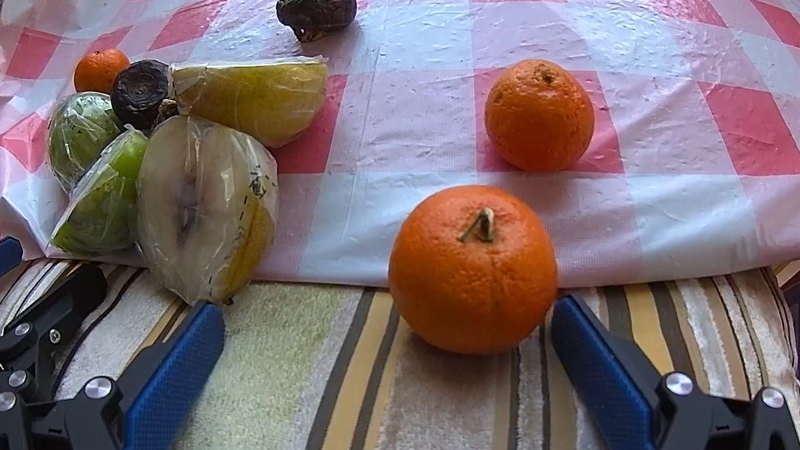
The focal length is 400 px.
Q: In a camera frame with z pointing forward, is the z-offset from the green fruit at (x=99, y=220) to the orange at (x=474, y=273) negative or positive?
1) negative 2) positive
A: 1
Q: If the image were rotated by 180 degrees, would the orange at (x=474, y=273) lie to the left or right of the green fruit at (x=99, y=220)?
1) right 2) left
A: 2
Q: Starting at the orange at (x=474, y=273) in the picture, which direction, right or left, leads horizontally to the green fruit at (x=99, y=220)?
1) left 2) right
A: 1
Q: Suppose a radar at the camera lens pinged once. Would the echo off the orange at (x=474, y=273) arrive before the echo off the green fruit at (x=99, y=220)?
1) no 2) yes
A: 2
